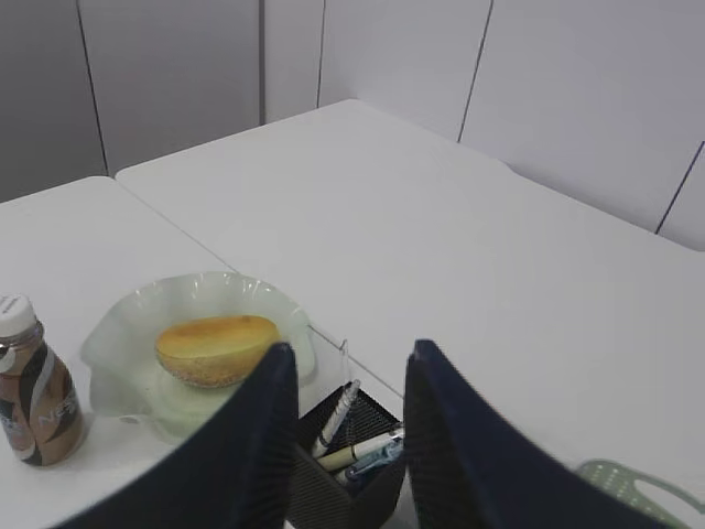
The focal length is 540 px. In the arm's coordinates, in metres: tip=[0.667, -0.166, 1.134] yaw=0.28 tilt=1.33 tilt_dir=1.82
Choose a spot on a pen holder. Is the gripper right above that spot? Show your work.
Pen holder: pixel (322, 504)
Going straight down, the gripper lands: below the picture
Error right in the picture ≈ 0.022 m
Error up in the picture ≈ 0.117 m
Picture right, in the arm's axes = (cos(yaw), sin(yaw)) = (cos(0.28), sin(0.28)) = (0.961, 0.276)
Picture up, in the arm's axes = (-sin(yaw), cos(yaw)) = (-0.276, 0.961)
Move = error right × picture right + error up × picture up = 0.022 × (0.961, 0.276) + 0.117 × (-0.276, 0.961) = (-0.011, 0.119) m
Goal = tip + move = (0.667, -0.166) + (-0.011, 0.119) = (0.656, -0.047) m
Length of the move = √((-0.011)² + 0.119²) = 0.120 m
Lined up (within 0.02 m)? 0.120 ≥ 0.02, so no
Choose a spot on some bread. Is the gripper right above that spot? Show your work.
Bread: pixel (209, 352)
Going straight down, the gripper lands: below the picture
Error right in the picture ≈ -0.089 m
Error up in the picture ≈ 0.270 m
Picture right, in the arm's axes = (cos(yaw), sin(yaw)) = (cos(0.28), sin(0.28)) = (0.961, 0.276)
Picture up, in the arm's axes = (-sin(yaw), cos(yaw)) = (-0.276, 0.961)
Move = error right × picture right + error up × picture up = -0.089 × (0.961, 0.276) + 0.270 × (-0.276, 0.961) = (-0.160, 0.235) m
Goal = tip + move = (0.667, -0.166) + (-0.160, 0.235) = (0.507, 0.069) m
Length of the move = √((-0.160)² + 0.235²) = 0.284 m
Lined up (within 0.02 m)? 0.284 ≥ 0.02, so no
